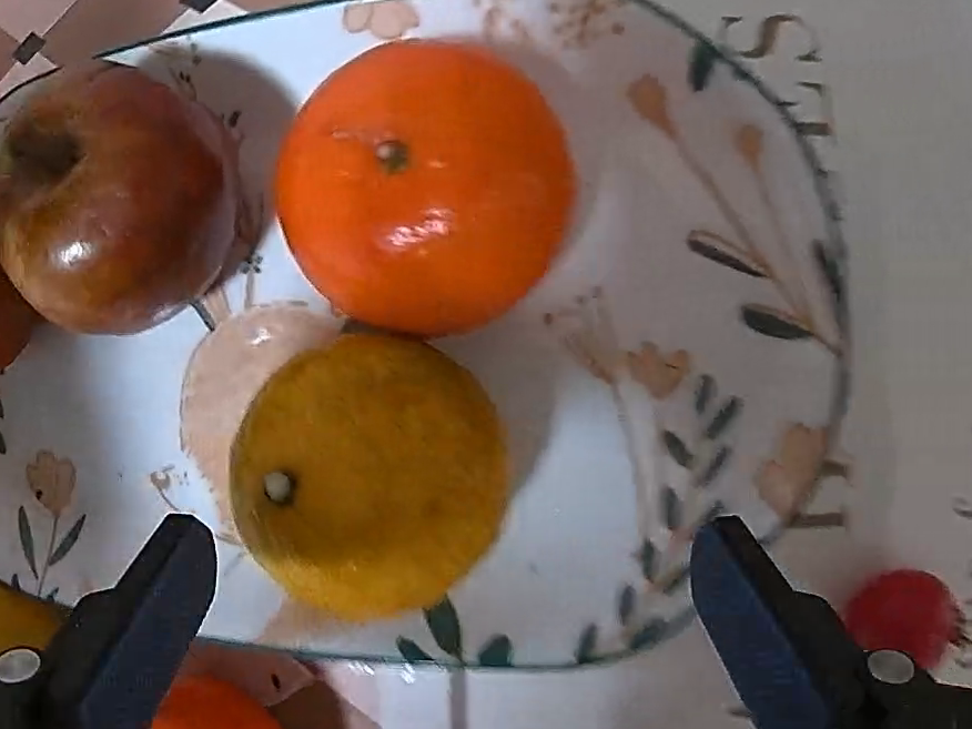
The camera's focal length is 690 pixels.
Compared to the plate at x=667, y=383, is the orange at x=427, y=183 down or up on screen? Up.
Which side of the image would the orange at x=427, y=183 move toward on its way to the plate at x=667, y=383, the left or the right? Right.
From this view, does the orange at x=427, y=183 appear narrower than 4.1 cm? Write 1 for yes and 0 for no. 0
